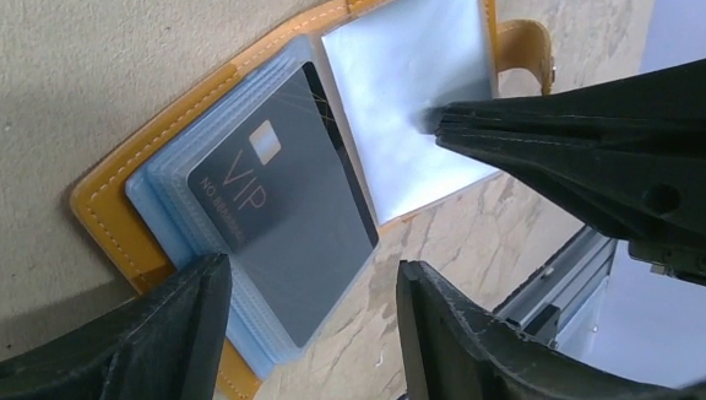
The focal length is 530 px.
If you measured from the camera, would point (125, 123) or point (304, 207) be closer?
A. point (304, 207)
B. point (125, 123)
B.
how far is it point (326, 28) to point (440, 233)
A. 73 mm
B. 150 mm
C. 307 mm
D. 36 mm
B.
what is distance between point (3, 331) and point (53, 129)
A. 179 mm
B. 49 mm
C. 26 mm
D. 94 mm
B.
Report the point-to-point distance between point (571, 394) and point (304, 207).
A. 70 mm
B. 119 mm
B.
